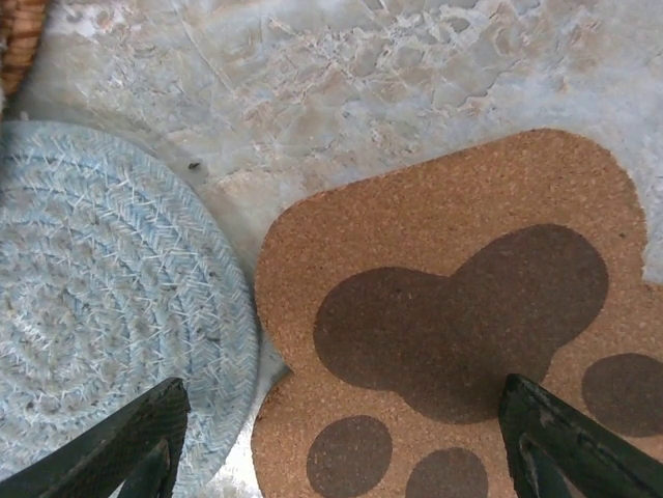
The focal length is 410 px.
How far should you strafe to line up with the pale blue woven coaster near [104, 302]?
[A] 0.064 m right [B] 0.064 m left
[B] 0.064 m left
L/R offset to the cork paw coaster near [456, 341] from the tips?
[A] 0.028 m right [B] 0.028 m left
[A] 0.028 m right
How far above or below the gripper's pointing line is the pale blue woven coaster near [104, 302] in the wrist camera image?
0.014 m up
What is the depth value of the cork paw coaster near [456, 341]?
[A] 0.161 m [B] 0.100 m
[B] 0.100 m
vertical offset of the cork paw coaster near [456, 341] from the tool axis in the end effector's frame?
0.008 m up
